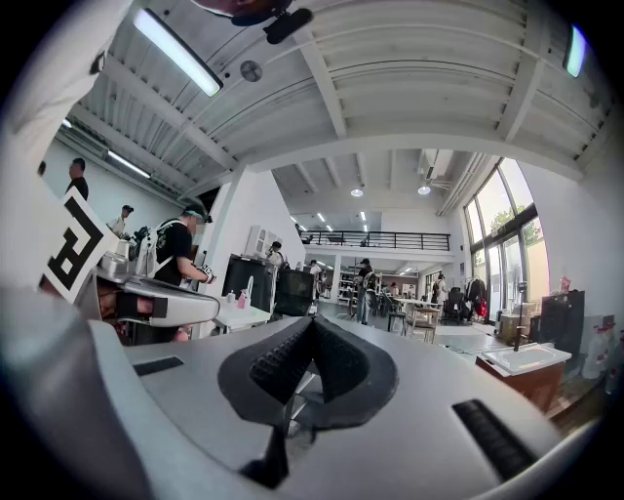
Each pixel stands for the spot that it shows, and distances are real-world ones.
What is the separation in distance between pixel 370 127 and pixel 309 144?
71.2 cm

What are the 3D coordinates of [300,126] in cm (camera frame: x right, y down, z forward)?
(-16.4, -145.4, 153.4)

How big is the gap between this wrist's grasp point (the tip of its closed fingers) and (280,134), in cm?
222.6

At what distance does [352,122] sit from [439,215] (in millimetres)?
6320

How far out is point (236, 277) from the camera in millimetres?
1808

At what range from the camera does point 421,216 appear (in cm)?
557.4

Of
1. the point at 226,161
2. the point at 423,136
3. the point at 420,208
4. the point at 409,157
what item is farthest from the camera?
the point at 420,208

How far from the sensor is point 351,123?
4.499 feet

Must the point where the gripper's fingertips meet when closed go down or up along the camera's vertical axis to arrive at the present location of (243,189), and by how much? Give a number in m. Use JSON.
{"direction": "up", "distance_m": 0.851}

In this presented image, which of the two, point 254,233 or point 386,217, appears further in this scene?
point 386,217

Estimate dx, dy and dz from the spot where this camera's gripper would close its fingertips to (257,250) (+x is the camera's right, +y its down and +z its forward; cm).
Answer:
(-125.5, 7.7, 309.2)

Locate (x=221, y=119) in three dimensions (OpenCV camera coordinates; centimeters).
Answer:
(-123.3, -167.1, 142.9)

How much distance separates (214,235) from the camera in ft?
5.717

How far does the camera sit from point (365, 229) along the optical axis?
6534mm

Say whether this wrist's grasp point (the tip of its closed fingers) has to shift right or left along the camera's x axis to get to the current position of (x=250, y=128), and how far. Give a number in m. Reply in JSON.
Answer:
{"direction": "left", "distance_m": 0.849}

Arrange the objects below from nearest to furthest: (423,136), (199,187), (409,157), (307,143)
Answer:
(423,136) < (307,143) < (199,187) < (409,157)

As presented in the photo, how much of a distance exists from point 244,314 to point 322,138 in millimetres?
2032

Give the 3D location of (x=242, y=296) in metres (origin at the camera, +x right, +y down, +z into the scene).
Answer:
(-0.726, 0.523, 1.367)

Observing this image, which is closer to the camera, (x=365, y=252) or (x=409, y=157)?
(x=409, y=157)

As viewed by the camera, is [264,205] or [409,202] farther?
[409,202]

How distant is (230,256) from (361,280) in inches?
108.06

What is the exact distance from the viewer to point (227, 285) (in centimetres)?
179.6

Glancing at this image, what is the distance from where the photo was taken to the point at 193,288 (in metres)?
1.579

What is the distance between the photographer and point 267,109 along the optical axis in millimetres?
1328

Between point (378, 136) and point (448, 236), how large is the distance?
6192 mm

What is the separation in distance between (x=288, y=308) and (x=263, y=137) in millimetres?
2341

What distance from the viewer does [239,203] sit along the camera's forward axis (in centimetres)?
192.5
